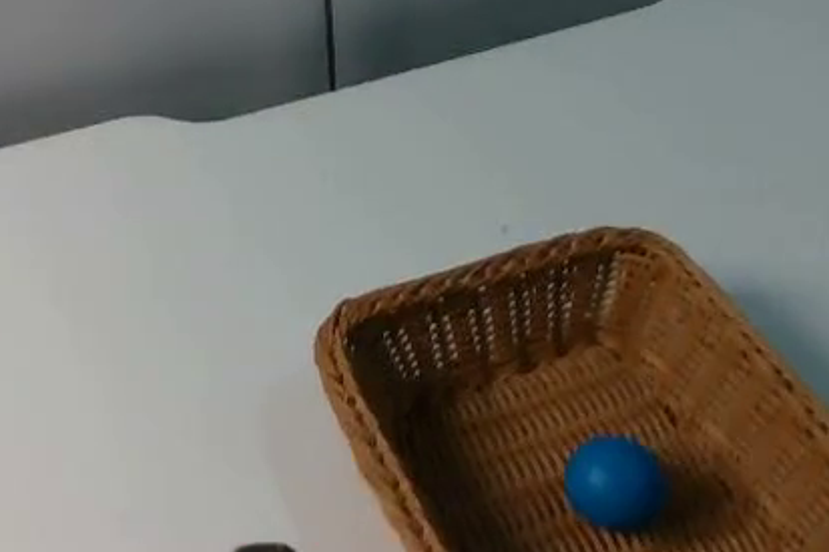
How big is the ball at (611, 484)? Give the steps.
Physical span ≈ 4.6 cm
Edges: (565, 484), (671, 484)
Apparent span = 671 - 565 = 106 px
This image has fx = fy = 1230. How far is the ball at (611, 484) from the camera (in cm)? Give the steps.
Distance from the camera = focal length × physical span / apparent span = 1230 × 4.6 / 106 = 53.4 cm
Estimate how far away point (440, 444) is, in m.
0.599
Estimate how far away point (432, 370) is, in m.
0.615
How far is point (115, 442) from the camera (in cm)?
61.6
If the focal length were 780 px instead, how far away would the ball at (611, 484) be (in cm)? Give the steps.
Distance from the camera = focal length × physical span / apparent span = 780 × 4.6 / 106 = 33.8 cm
